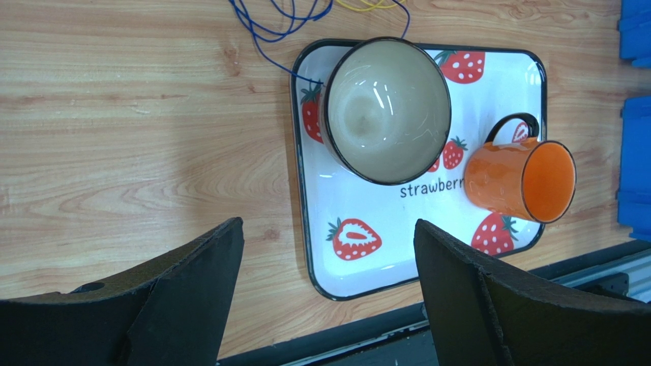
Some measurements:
What's the distance to the tray seen at (382,255) from the camera position?
~378 millimeters.

Is the bowl seen at (385,107) less than 200 millimeters away from where the picture was taken?
No.

The surface at (390,258) vs the surface at (244,196): is the first one farther from the camera?
Yes.

Is the surface at (293,17) at less than 590 millimeters from the camera?
Yes.

Range to the surface at (247,166)?
~315 millimeters.

Is the surface at (187,290) farther from the camera than the surface at (357,313), or is it the other way around?
The surface at (357,313).

